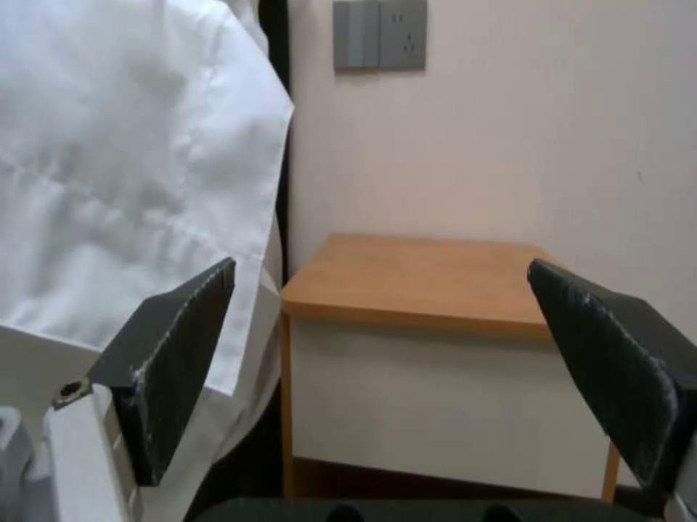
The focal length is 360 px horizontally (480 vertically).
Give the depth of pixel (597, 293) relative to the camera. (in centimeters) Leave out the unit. 9.4
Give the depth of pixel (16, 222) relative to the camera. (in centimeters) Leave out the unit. 13.0
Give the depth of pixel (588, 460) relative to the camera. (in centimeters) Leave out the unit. 38.4
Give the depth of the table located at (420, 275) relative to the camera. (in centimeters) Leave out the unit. 47.6
